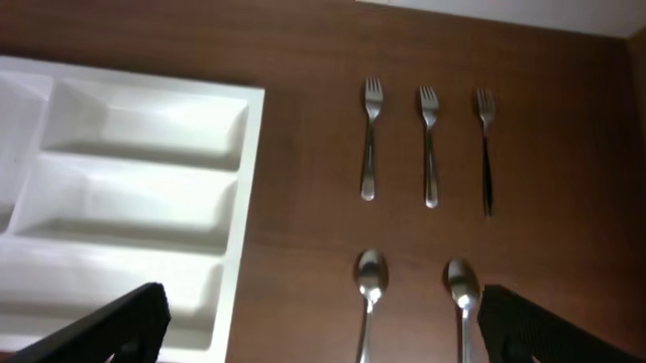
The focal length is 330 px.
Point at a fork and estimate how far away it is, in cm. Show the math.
Location: (427, 94)
Opposite edges: (428, 86), (434, 207)
Apparent size = sqrt((434 - 428)**2 + (207 - 86)**2) = 121 px
True size ~ 18.9 cm
Depth = focal length * true size / apparent size = 330 * 18.9 / 121 = 51.5 cm
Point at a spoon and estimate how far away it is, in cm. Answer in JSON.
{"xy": [370, 267], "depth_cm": 43.3}
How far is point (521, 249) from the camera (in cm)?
46.2
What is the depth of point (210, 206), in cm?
43.8
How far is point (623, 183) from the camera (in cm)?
50.4
